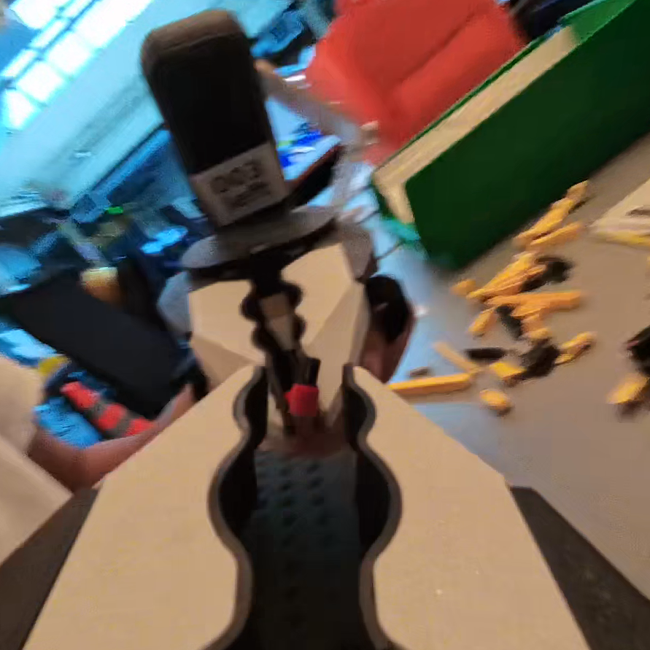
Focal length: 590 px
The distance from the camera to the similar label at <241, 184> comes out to 29 cm.
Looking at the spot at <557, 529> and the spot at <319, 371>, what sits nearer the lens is the spot at <557, 529>.
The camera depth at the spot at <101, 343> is 124 cm.
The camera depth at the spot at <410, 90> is 110 cm.
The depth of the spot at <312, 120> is 127 cm.
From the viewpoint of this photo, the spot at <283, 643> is 26 cm away.
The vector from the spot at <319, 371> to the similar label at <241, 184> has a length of 14 cm.
